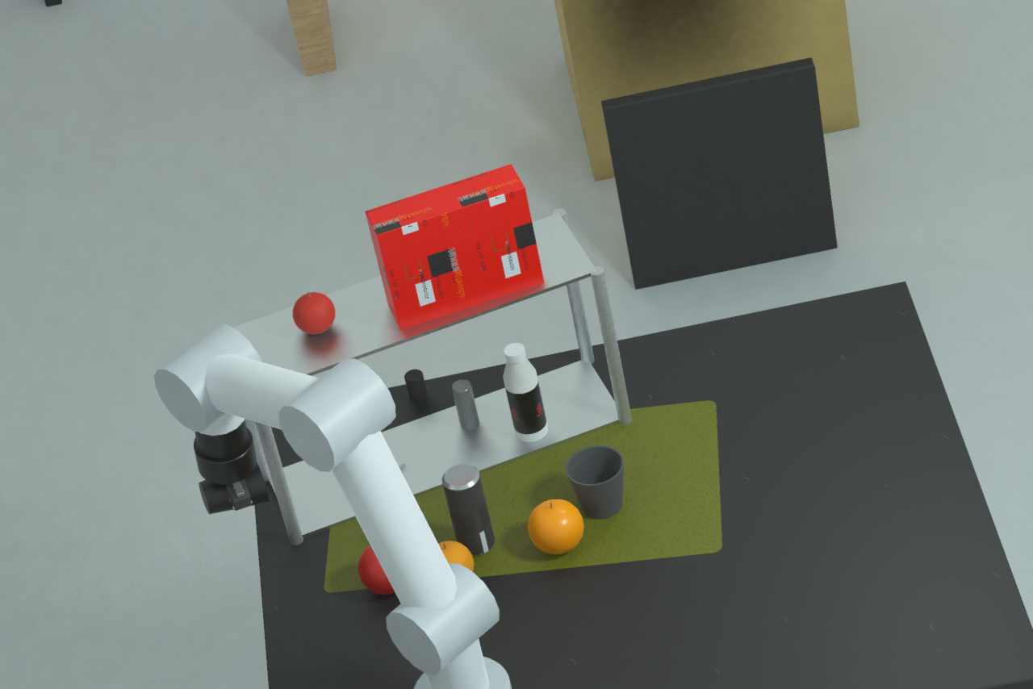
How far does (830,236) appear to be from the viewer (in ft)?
20.132

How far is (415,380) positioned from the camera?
4502mm

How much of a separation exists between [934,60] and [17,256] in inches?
80.57

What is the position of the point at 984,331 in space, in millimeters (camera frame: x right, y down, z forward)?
(910, -26, 5886)

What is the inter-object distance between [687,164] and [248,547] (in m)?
1.150

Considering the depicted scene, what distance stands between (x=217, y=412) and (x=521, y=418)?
57.1 centimetres

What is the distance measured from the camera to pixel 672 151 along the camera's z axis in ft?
19.550

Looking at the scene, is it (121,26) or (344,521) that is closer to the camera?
(344,521)

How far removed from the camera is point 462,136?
21.931 feet

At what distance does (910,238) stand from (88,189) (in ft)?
6.128

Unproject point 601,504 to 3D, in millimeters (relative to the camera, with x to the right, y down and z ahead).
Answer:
(119, 224, 4241)

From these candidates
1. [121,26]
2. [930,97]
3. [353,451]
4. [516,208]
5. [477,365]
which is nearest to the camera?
[353,451]

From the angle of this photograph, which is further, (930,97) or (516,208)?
(930,97)

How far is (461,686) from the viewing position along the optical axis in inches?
155.50

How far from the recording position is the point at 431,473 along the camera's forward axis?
14.406 ft

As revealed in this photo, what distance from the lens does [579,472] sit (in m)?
4.278

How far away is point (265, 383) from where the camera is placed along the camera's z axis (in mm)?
3866
